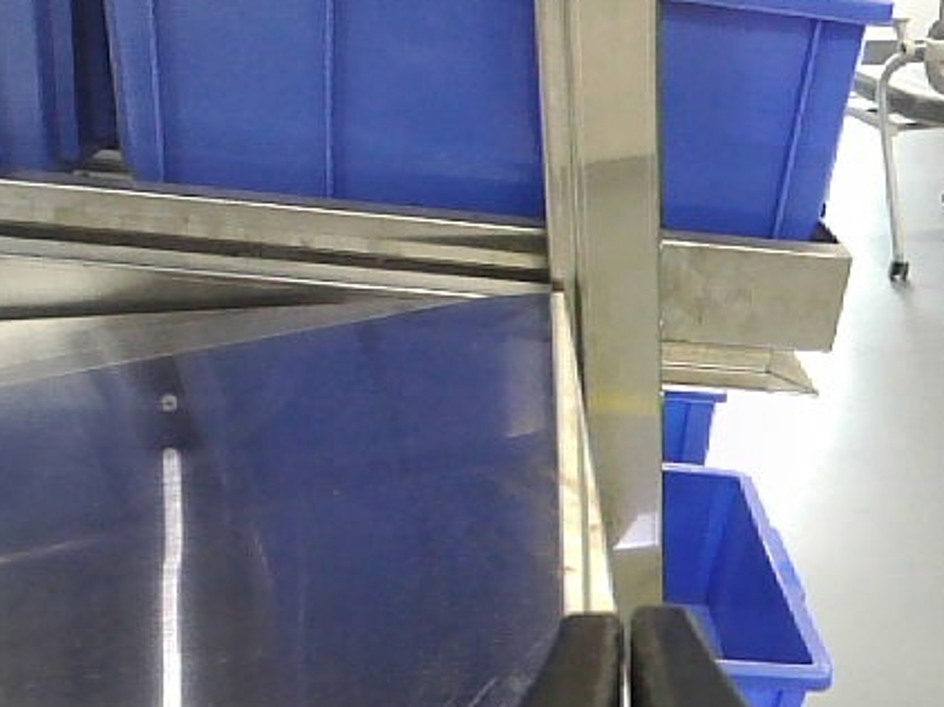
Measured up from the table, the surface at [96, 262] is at 2.3 cm.
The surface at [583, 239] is 3.5 cm above the table.
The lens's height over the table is 21.4 cm.
